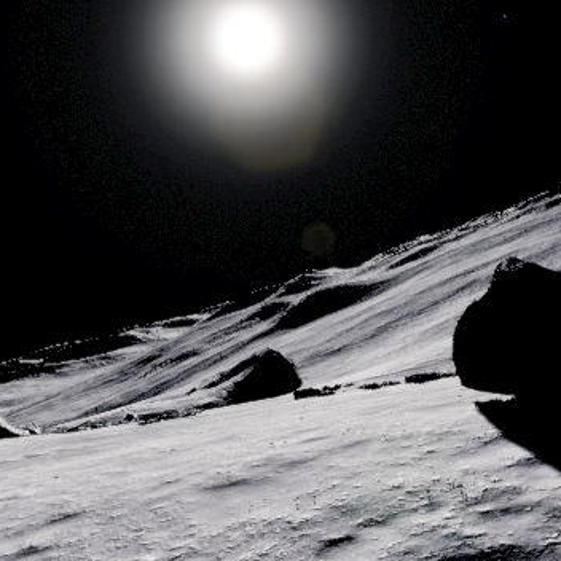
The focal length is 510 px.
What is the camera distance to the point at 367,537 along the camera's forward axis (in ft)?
14.1

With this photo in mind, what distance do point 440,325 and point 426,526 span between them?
177 feet

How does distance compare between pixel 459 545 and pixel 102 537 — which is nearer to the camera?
pixel 459 545

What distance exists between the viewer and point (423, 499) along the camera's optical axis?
15.7 ft

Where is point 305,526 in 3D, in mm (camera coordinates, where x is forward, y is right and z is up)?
(4880, 268, -2410)

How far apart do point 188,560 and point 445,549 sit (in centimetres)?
242

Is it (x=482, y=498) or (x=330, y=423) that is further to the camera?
(x=330, y=423)

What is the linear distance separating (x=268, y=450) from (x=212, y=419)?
8691mm

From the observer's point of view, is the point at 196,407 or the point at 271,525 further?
the point at 196,407

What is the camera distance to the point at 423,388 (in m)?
12.9

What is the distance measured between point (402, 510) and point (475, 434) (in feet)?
7.66

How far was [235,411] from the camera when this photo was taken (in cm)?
1902

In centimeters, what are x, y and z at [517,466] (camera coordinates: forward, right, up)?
(502, 249, -196)

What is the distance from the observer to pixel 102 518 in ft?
22.3

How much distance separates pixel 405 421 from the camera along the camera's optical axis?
27.0 ft

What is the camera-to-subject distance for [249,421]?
43.5 feet

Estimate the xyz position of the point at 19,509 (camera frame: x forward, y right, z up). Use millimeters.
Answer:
(8443, -4005, -3630)

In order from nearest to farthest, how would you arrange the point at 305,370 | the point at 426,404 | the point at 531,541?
the point at 531,541
the point at 426,404
the point at 305,370

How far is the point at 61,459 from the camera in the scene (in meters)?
13.8

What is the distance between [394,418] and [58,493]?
5.87 meters

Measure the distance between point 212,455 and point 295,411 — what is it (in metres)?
4.33

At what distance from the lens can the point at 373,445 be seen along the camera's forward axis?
23.4 feet

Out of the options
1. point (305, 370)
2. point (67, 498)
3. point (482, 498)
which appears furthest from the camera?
point (305, 370)
